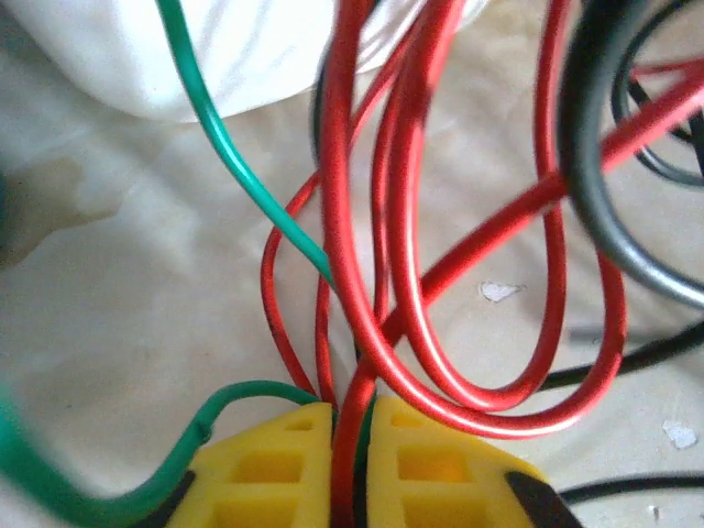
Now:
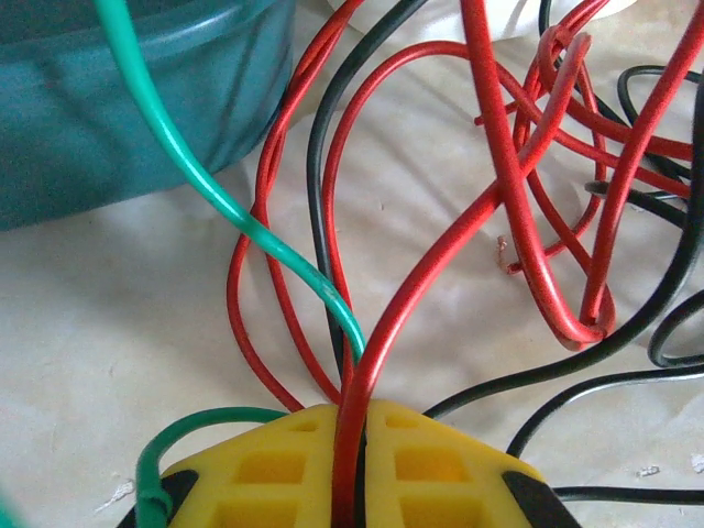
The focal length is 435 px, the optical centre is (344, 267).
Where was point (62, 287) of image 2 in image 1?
out of view
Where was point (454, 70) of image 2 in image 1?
[250, 134]
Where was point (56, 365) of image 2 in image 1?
out of view
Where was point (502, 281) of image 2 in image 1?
hidden
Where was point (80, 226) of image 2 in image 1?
out of view
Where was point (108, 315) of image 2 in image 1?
out of view
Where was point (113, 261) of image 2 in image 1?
out of view
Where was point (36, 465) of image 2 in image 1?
out of view
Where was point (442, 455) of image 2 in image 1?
on the gripper
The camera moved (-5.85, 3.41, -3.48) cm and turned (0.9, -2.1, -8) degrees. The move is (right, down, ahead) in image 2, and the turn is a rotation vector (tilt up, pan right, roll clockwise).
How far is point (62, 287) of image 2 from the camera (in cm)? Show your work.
Match in image 1: out of view, so can't triangulate
Depth by eye: about 12.2 cm
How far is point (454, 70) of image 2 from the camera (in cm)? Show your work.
Match in image 1: (250, 134)
Lens distortion: small
Corrected for the turn = (250, 134) rotated by (-0.9, 2.1, 8) degrees = (286, 132)
Shift in x = 286 - 454 = -168 px
Pixels from centre = 286 - 344 = -58 px
Depth = (focal length * move right - pixels from centre * move ahead) / shift = (435 * (-5.85) - (-58) * (-3.48)) / (-168) = (-2544.75 - 201.84) / (-168) = -2746.59 / (-168) = 16.3 cm
